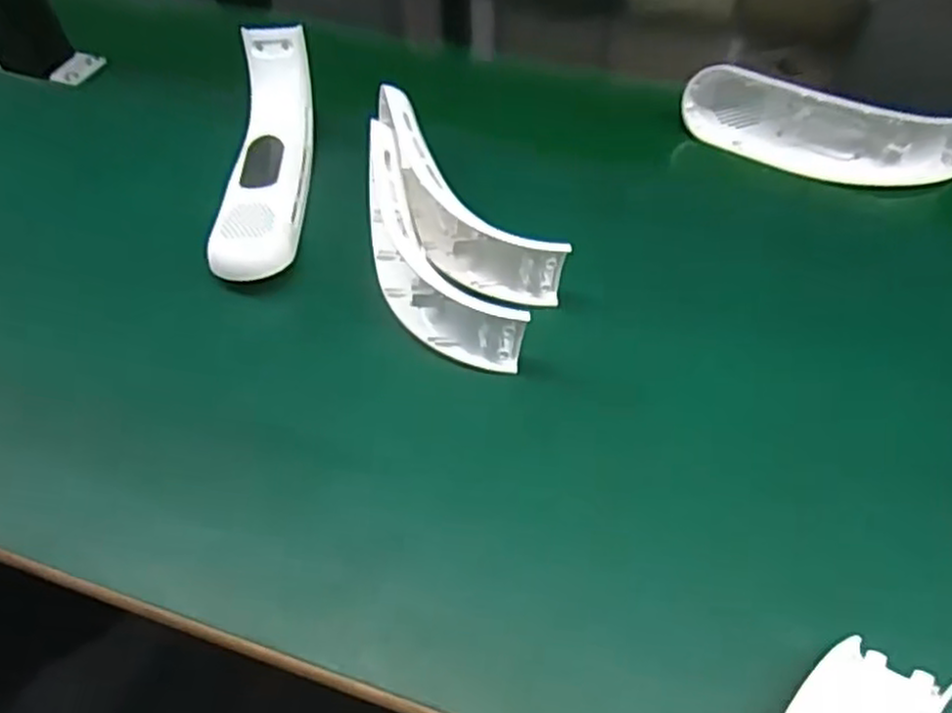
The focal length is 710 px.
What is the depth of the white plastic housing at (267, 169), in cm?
46.7
